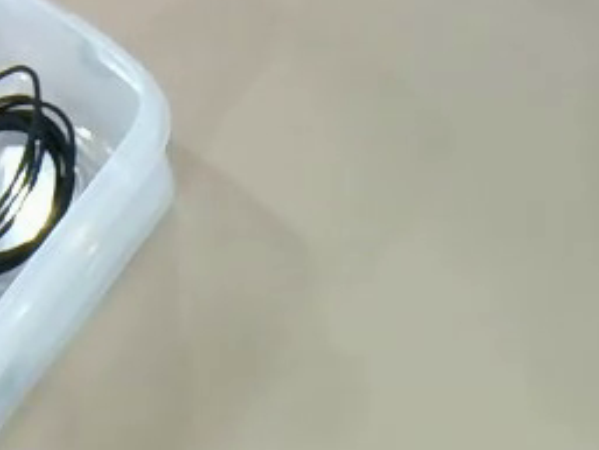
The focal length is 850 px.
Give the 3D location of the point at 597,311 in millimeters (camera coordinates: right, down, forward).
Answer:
(175, 49, 474)

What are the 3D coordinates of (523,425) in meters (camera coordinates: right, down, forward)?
(0.126, 0.112, 0.457)

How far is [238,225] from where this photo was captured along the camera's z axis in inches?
20.45

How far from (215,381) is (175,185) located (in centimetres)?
12.9

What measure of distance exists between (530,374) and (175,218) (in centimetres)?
23.6

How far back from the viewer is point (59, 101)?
1.787 feet

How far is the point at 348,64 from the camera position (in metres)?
0.549

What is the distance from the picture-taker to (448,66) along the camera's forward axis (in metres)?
0.541

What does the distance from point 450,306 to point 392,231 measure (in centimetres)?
5.8

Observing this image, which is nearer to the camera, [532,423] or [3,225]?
[532,423]

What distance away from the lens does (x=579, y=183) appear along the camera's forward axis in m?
0.503

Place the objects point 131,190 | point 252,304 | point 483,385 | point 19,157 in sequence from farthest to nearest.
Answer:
point 19,157 → point 252,304 → point 483,385 → point 131,190

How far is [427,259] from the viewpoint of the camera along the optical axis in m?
0.497

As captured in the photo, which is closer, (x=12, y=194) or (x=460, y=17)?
(x=12, y=194)

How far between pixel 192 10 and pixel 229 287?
0.672 feet

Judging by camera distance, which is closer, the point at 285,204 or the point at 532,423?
the point at 532,423

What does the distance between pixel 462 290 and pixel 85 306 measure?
0.736 feet

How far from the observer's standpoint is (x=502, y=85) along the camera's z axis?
0.531 meters

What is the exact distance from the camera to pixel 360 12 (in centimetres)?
56.2

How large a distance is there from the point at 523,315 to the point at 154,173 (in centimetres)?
22.8

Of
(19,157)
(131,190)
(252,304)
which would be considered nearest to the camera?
(131,190)

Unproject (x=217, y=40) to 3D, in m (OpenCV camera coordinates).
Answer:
(-0.056, -0.126, 0.568)

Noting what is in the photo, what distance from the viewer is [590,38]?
0.537 metres
